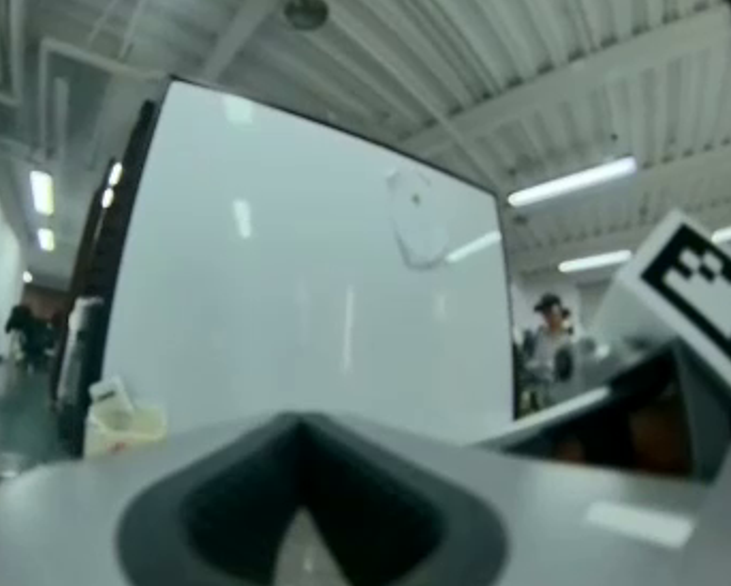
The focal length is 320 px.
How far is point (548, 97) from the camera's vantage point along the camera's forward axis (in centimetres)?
197.7

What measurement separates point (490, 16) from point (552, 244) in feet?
12.460

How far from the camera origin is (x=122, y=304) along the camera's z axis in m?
0.492

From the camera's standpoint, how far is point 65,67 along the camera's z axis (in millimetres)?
1217

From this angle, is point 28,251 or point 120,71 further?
point 28,251

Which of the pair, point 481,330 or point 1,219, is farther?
point 1,219

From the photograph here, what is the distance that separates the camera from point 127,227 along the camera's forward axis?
510mm

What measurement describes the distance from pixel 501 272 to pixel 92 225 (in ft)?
11.491

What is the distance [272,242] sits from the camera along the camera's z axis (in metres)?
0.689

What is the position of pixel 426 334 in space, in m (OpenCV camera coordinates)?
(0.170, 0.116, 0.914)

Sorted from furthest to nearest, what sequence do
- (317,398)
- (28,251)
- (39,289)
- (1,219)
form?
(39,289) → (28,251) → (1,219) → (317,398)

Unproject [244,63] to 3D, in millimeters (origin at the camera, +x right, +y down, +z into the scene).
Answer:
(-750, -1534, 1721)

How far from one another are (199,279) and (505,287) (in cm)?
103.1

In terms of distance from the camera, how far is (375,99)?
222.3cm

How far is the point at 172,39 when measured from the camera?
1415mm

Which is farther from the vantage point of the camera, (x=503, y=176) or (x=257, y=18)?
(x=503, y=176)

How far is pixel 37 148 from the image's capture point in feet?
5.911

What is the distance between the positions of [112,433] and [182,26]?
217.9 cm

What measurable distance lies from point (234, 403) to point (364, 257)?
1.527 feet

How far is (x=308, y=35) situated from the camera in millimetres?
1576

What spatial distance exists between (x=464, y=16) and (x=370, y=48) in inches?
24.82

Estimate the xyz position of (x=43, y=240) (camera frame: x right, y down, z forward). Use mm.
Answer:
(-4234, -598, 2953)

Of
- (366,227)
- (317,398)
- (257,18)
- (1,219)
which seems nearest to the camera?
(317,398)
